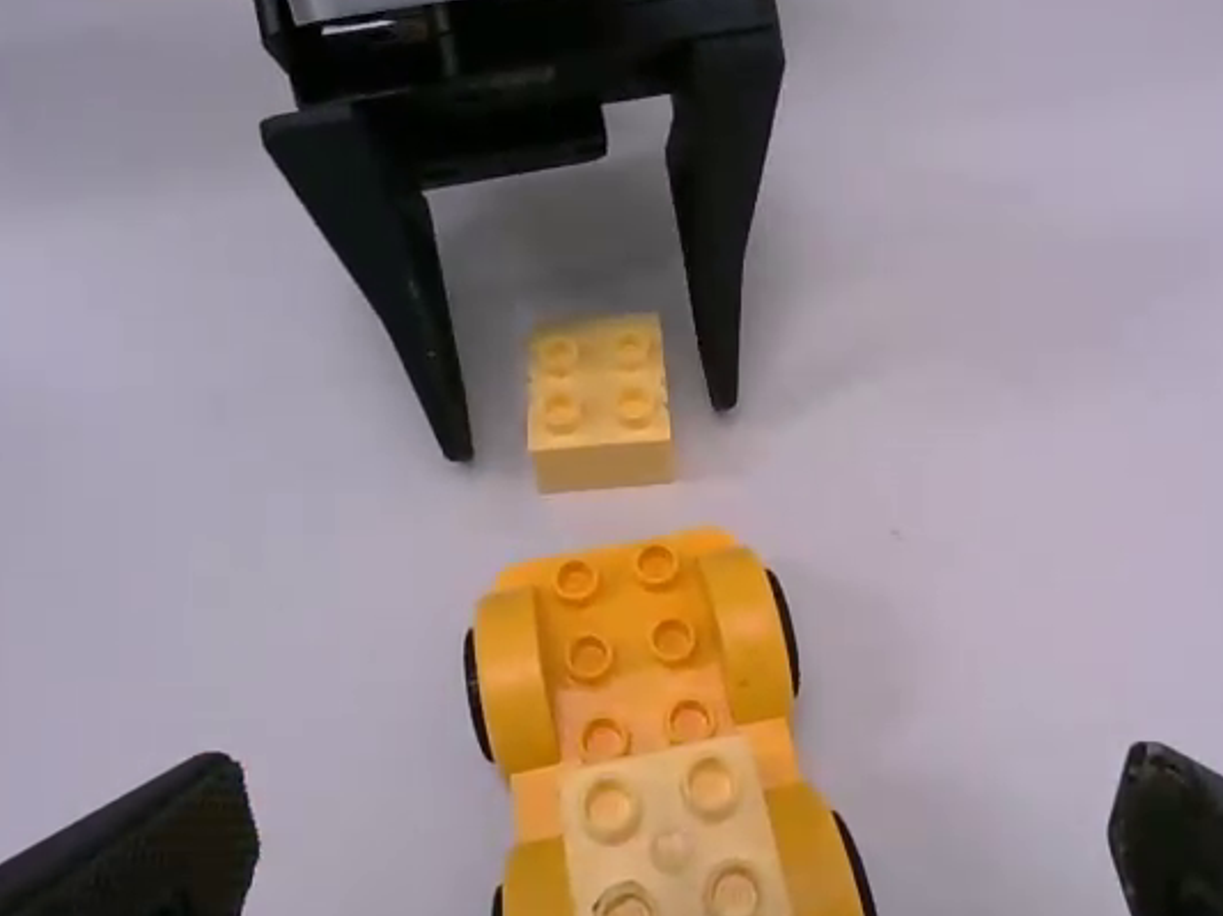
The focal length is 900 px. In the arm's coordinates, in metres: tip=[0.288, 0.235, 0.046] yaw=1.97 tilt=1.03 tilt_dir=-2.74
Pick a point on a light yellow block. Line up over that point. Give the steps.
Light yellow block: pixel (595, 379)
Going straight down, the gripper lands at: (683, 873)
Error right in the image ≈ -0.020 m
Error up in the image ≈ 0.108 m
Image right, in the arm's axes = (cos(yaw), sin(yaw)) = (cos(1.97), sin(1.97)) = (-0.389, 0.921)
Image up, in the arm's axes = (-sin(yaw), cos(yaw)) = (-0.921, -0.389)
Move = error right × image right + error up × image up = -0.020 × (-0.389, 0.921) + 0.108 × (-0.921, -0.389) = (-0.092, -0.060) m
Goal = tip + move = (0.288, 0.235) + (-0.092, -0.060) = (0.196, 0.175) m
Length of the move = √((-0.092)² + (-0.060)²) = 0.110 m
Lined up already (within 0.02 m)? 0.110 ≥ 0.02, so no
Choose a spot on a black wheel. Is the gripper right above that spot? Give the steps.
Black wheel: pixel (857, 862)
Going straight down, the gripper lands at: (683, 873)
Error right in the image ≈ 0.028 m
Error up in the image ≈ 0.004 m
Image right, in the arm's axes = (cos(yaw), sin(yaw)) = (cos(1.97), sin(1.97)) = (-0.389, 0.921)
Image up, in the arm's axes = (-sin(yaw), cos(yaw)) = (-0.921, -0.389)
Move = error right × image right + error up × image up = 0.028 × (-0.389, 0.921) + 0.004 × (-0.921, -0.389) = (-0.015, 0.024) m
Goal = tip + move = (0.288, 0.235) + (-0.015, 0.024) = (0.273, 0.259) m
Length of the move = √((-0.015)² + 0.024²) = 0.028 m
Lined up (within 0.02 m)? 0.028 ≥ 0.02, so no
